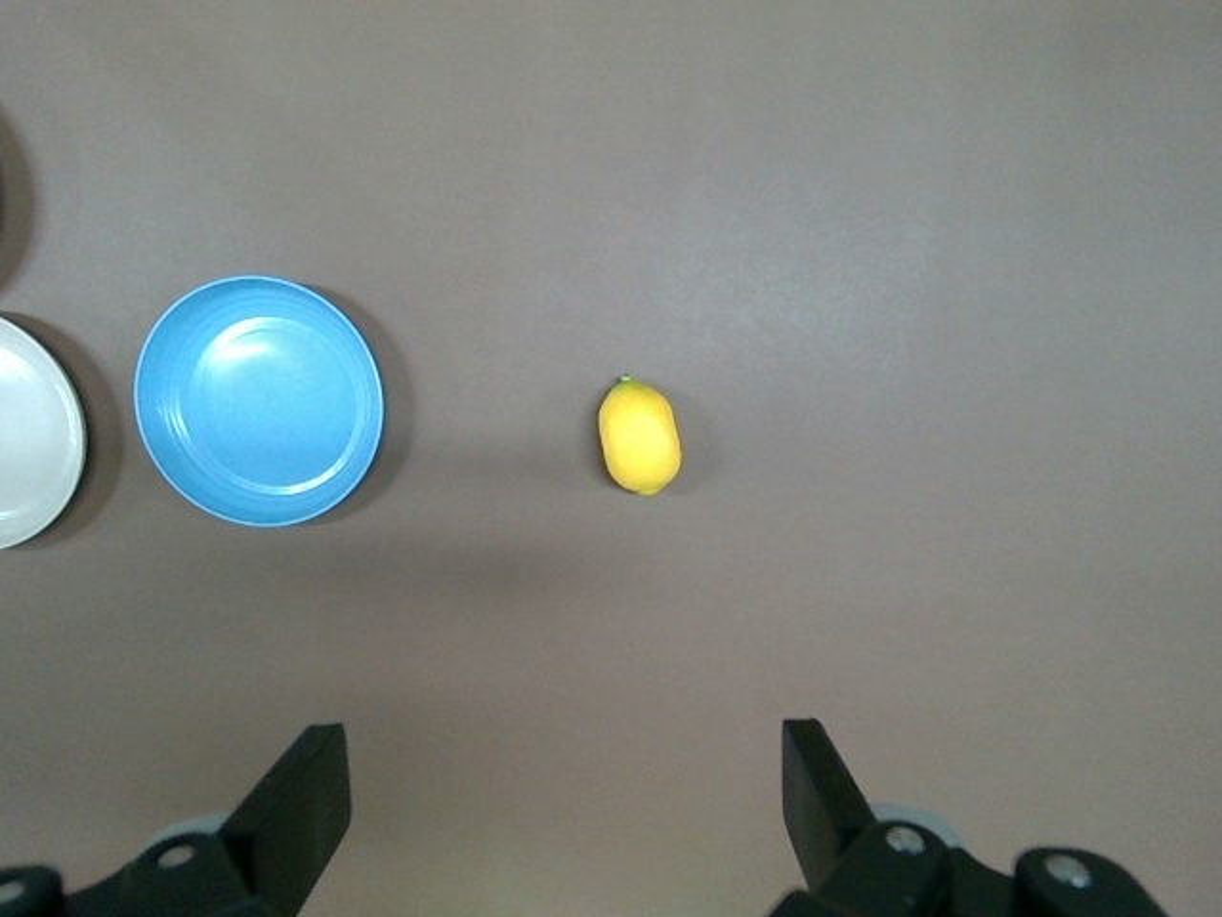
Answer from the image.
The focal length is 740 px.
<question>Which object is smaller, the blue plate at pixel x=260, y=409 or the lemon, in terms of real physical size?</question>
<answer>lemon</answer>
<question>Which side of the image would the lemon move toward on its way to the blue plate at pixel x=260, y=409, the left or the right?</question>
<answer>left</answer>
